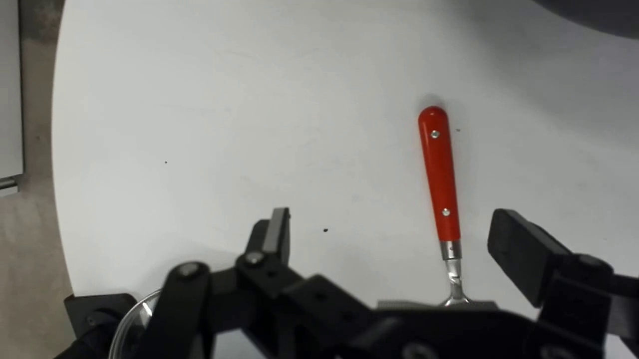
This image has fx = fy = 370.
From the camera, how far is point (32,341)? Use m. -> 1.527
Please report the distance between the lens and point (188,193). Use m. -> 0.299
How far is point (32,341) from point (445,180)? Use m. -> 1.936
